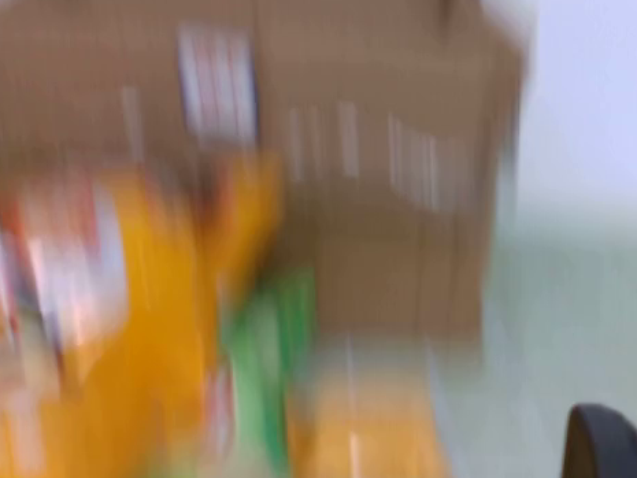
Question: Looking at this photo, what's the depth of pixel <429, 25>? A rough figure will do.
Answer: Approximately 21 inches.

Question: depth of pixel <134, 62>
A rough figure will do.
Answer: Approximately 17 inches.

Question: What distance is there between pixel <134, 62> and pixel <419, 85>? A rough figure will do.
Answer: Approximately 6 inches.

Question: Length of the straight line joining pixel <565, 258> and pixel <402, 241>? A rough figure will do.
Answer: Approximately 7 inches.

Question: Depth to pixel <419, 85>, please. A rough figure will do.
Answer: Approximately 16 inches.

Question: pixel <402, 241> vs pixel <565, 258>, which is further away
Answer: Pixel <565, 258>.

Question: How far away from the viewer does pixel <430, 165> sit? A rough figure will do.
Answer: Approximately 17 inches.

Question: Distance of pixel <366, 240> from the lens? A rough figure will do.
Answer: Approximately 19 inches.

